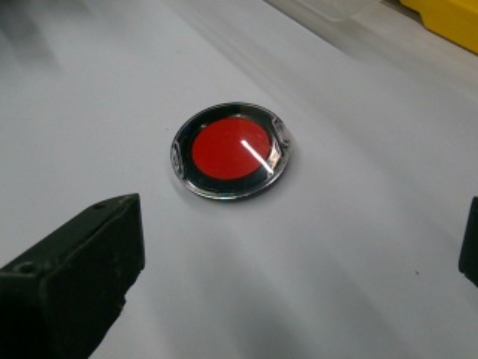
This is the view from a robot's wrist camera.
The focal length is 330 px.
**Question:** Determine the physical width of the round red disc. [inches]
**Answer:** 1.6 inches

